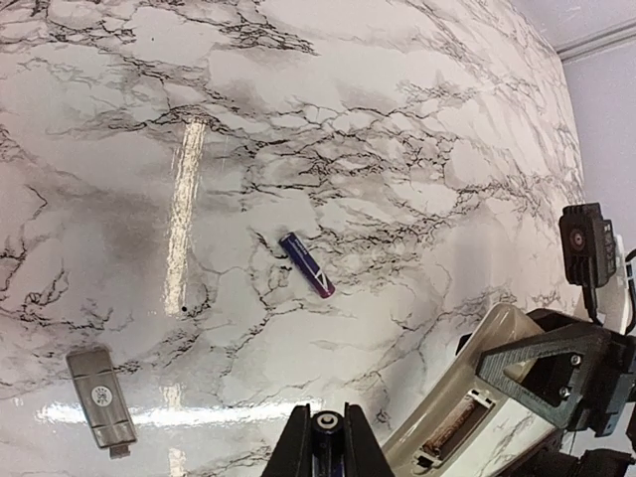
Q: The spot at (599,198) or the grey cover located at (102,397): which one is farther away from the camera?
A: spot at (599,198)
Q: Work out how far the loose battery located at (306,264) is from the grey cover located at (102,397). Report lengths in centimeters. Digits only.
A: 13.4
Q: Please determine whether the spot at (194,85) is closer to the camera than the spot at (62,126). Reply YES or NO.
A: NO
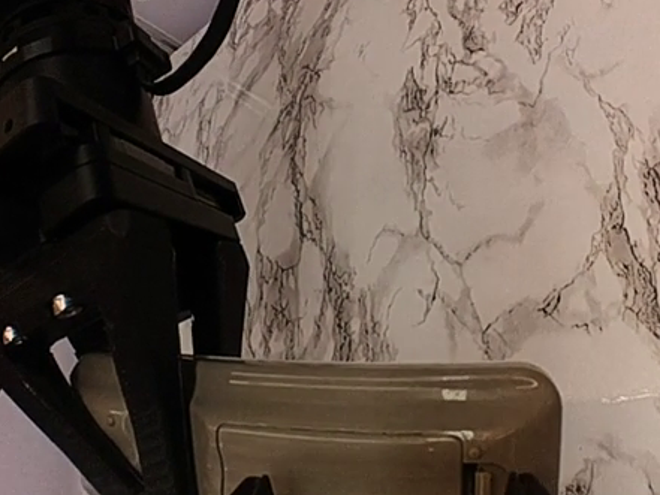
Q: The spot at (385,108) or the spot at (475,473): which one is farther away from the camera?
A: spot at (385,108)
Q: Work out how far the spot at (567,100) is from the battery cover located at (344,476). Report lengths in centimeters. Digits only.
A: 23.2
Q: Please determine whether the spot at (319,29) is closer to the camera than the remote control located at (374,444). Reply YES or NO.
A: NO
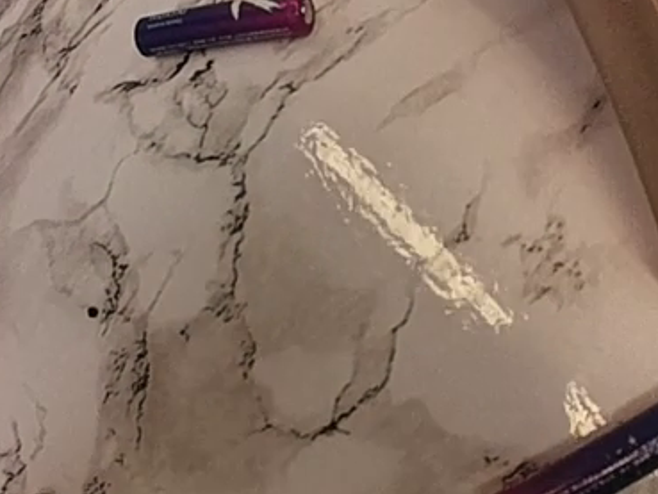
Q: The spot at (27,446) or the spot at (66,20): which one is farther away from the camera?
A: spot at (66,20)
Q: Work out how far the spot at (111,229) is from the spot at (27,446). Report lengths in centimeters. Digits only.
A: 5.9
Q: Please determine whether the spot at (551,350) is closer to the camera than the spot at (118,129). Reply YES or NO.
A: YES
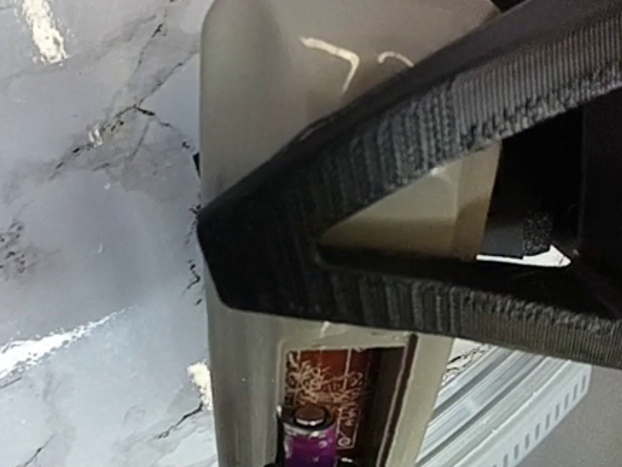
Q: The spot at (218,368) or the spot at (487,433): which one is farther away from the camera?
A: spot at (487,433)
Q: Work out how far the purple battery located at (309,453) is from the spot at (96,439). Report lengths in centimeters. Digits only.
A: 9.4
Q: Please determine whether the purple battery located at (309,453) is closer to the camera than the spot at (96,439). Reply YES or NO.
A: YES
